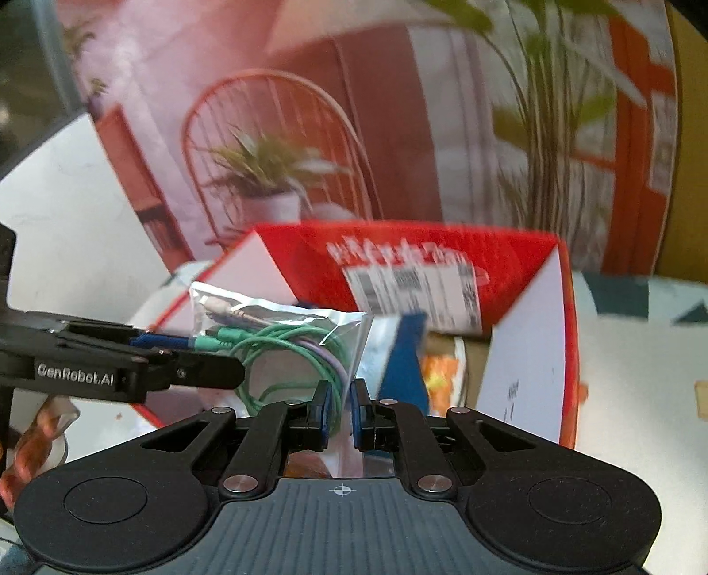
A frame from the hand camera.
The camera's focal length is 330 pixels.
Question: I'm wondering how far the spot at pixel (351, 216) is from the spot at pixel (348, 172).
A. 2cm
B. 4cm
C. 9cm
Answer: C

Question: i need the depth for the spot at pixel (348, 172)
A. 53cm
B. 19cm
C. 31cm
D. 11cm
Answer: A

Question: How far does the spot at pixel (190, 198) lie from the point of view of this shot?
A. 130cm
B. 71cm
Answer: B

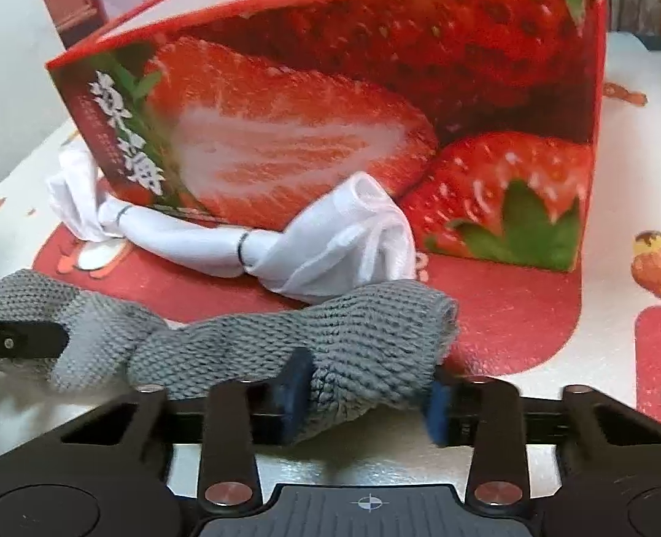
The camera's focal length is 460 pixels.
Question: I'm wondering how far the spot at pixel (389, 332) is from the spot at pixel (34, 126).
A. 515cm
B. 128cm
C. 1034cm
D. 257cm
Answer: B

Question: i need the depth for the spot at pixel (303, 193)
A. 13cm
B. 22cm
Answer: B

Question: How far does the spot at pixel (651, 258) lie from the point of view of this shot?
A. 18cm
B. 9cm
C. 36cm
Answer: A

